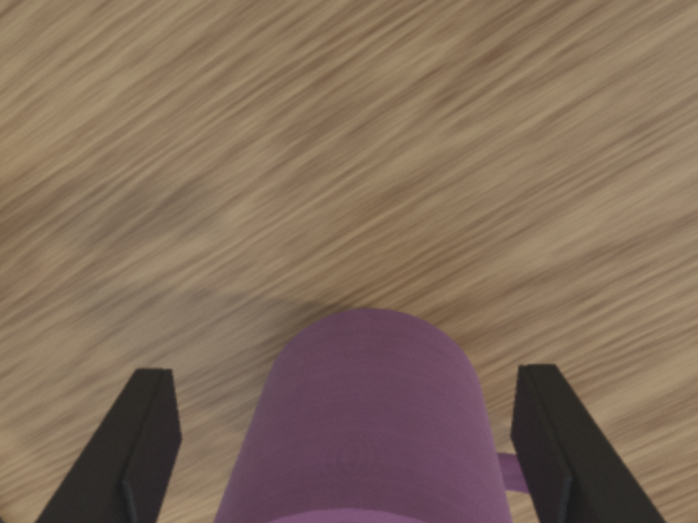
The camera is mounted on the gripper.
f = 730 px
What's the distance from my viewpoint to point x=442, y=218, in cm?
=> 19.5
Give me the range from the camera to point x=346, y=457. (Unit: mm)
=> 131
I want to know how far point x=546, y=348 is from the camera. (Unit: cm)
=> 20.5
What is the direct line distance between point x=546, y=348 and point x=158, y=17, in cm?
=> 13.5
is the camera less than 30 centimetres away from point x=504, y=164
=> Yes
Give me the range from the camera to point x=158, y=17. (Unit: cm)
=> 18.5
